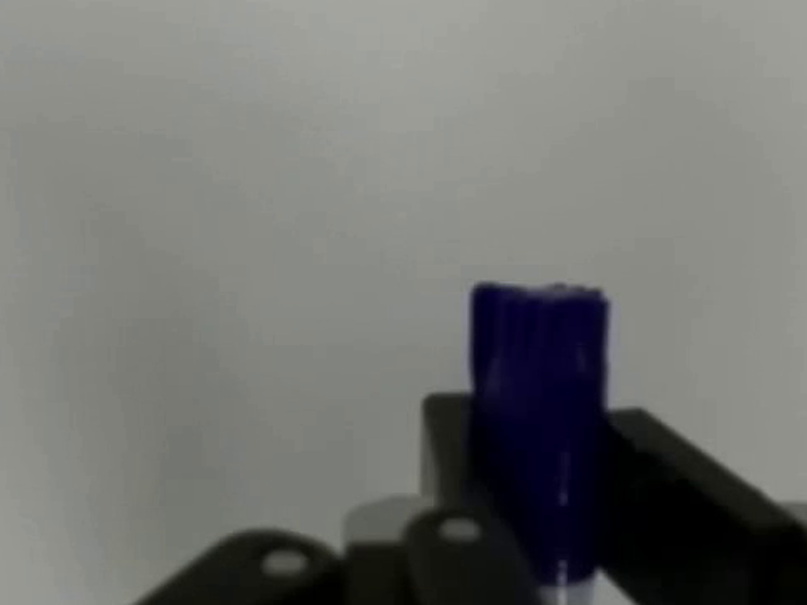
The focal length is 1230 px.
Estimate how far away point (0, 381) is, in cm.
26.0
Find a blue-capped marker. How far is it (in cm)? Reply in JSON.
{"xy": [538, 325], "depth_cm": 15.9}
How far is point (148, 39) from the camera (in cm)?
24.7
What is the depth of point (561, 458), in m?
0.157
